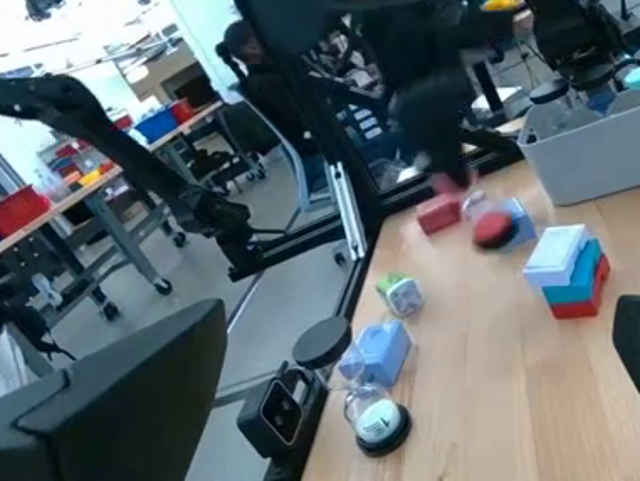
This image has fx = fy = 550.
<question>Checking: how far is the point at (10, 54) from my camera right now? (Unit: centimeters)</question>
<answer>443.0 centimeters</answer>
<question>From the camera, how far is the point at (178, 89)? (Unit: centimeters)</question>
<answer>480.6 centimeters</answer>
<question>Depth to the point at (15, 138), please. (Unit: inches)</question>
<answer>155.8 inches</answer>
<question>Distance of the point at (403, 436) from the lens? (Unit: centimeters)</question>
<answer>40.2 centimeters</answer>
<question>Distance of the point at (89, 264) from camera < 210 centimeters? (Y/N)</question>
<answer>N</answer>
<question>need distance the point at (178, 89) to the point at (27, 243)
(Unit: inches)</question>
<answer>77.7 inches</answer>
